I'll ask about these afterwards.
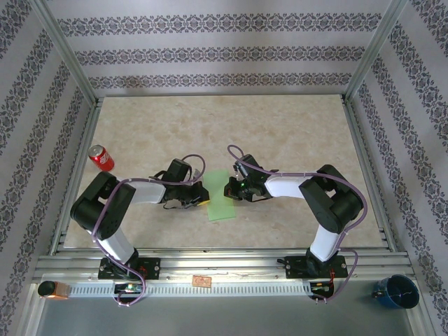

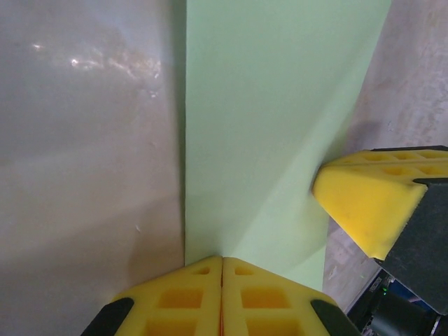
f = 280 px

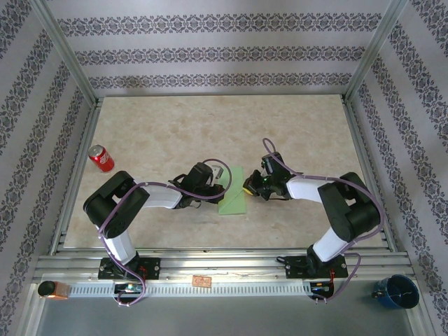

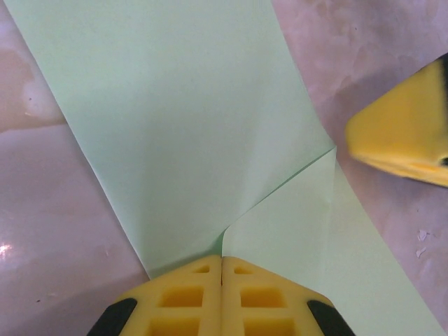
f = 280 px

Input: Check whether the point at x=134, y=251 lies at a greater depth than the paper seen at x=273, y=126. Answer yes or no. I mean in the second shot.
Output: No
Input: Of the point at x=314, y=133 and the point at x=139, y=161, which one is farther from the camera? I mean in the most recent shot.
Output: The point at x=314, y=133
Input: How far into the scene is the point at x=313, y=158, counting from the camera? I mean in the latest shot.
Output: 12.5cm
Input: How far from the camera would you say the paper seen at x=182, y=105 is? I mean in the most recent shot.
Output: 9.8cm
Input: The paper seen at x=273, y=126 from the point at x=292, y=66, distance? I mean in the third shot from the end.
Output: 1.9cm
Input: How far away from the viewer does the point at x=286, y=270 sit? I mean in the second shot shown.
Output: 13.4cm
